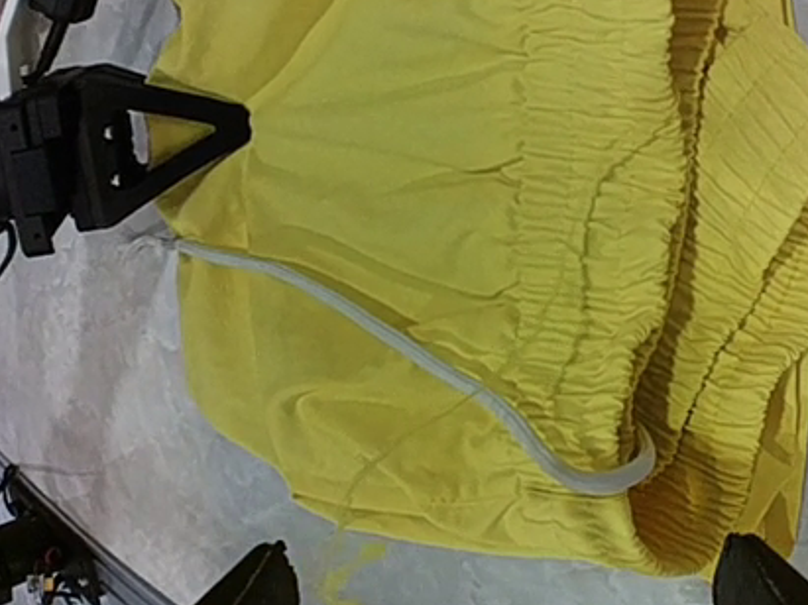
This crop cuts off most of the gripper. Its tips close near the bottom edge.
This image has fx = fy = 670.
Query: Say how far the tool tip is from the white drawstring. (Unit: centimetres)
Result: 9.5 centimetres.
